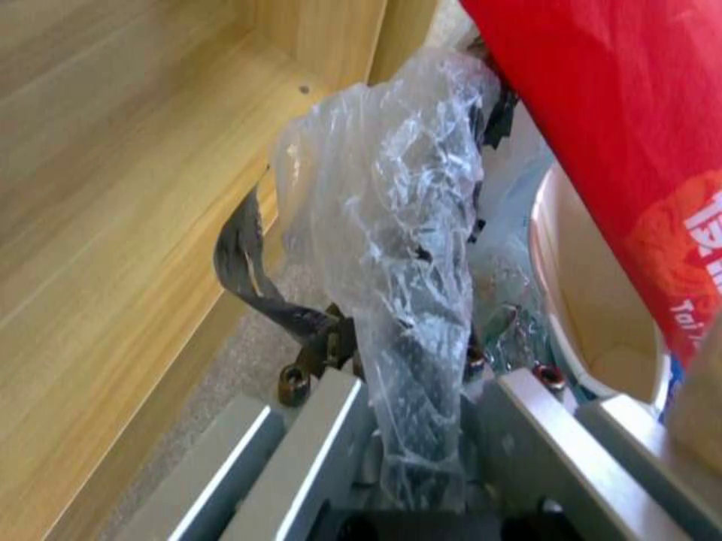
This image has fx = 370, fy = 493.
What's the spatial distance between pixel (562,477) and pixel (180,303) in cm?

33.5 cm

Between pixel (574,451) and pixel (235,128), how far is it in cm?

44.2 cm

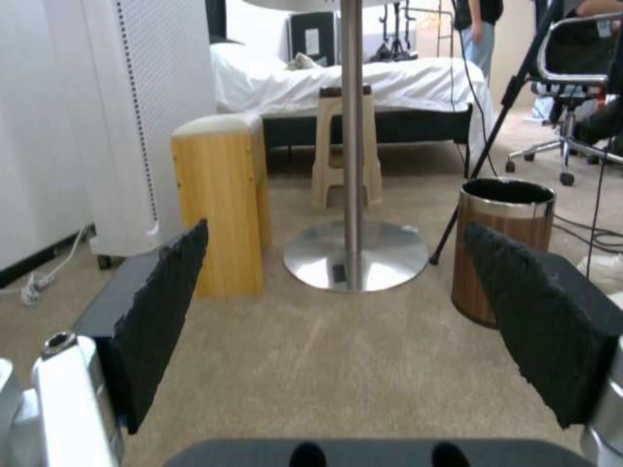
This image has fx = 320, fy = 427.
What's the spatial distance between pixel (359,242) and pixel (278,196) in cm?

86.1 cm

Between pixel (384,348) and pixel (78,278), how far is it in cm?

115.1 cm

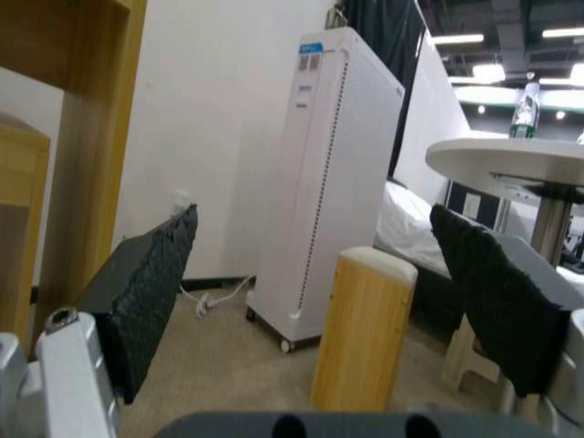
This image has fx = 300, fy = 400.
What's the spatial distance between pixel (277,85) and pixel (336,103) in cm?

65.2 cm

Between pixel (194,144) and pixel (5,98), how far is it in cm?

64.1 cm

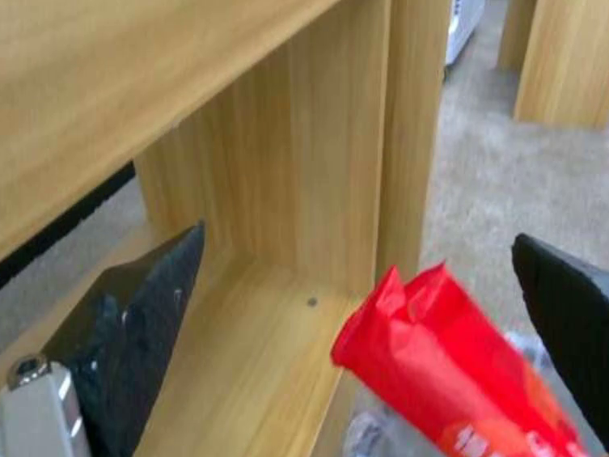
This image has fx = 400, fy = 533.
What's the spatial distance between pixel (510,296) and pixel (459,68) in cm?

84.9 cm

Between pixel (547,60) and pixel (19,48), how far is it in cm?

113.3 cm

